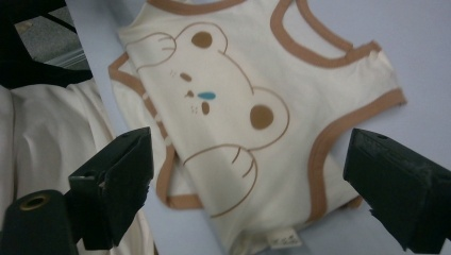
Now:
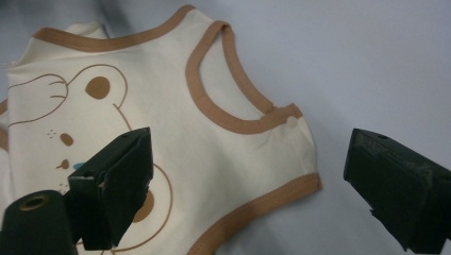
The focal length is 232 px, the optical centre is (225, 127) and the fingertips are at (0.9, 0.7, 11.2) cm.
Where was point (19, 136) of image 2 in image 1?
[149, 75]
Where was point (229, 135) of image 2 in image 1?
[320, 70]
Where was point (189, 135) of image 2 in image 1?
[287, 71]
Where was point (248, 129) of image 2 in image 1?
[335, 64]
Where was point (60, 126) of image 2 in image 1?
[177, 68]
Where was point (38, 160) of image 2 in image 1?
[170, 91]
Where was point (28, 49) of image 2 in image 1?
[141, 13]
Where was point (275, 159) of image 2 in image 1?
[364, 82]
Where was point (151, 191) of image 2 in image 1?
[269, 108]
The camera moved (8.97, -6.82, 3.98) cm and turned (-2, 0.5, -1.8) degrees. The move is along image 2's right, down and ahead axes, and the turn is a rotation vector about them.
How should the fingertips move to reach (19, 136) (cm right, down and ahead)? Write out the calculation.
In image 1: (149, 75)
Lens distortion: small
With the camera's turn undone = (149, 75) rotated by (2, -0.5, 1.8) degrees = (148, 64)
Shift in x = 148 − 19 = 129 px
Pixels from centre = 148 − 225 = -77 px
Depth = (focal length × move right − pixels from centre × move ahead) / shift = (232 × 8.97 − (-77) × 3.98) / 129 = (2081.04 − (-306.46)) / 129 = 2387.5 / 129 = 18.5 cm
Right of the camera ≈ -16.6 cm
Down from the camera ≈ 0.8 cm
From the fingertips = (right, down, depth) − fingertips = (-16.6, 0.8, 18.5) − (0.9, 0.7, 11.2) = (-17.5, 0.1, 7.3) cm
Between the fingers? no
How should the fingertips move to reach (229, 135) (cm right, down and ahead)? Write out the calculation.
In image 1: (320, 70)
Lens distortion: small
With the camera's turn undone = (320, 70) rotated by (2, -0.5, 1.8) degrees = (320, 65)
Shift in x = 320 − 229 = 91 px
Pixels from centre = 320 − 225 = 95 px
Depth = (focal length × move right − pixels from centre × move ahead) / shift = (232 × 8.97 − 95 × 3.98) / 91 = (2081.04 − 378.1) / 91 = 1702.94 / 91 = 18.7 cm
Right of the camera = (x − centre x) × depth / focal length = (229 − 225) × 18.7 / 232 = 0.3 cm
Down from the camera = (y − centre y) × depth / focal length = (135 − 127) × 18.7 / 232 = 0.6 cm
From the fingertips = (right, down, depth) − fingertips = (0.3, 0.6, 18.7) − (0.9, 0.7, 11.2) = (-0.6, -0.1, 7.5) cm
Between the fingers? no
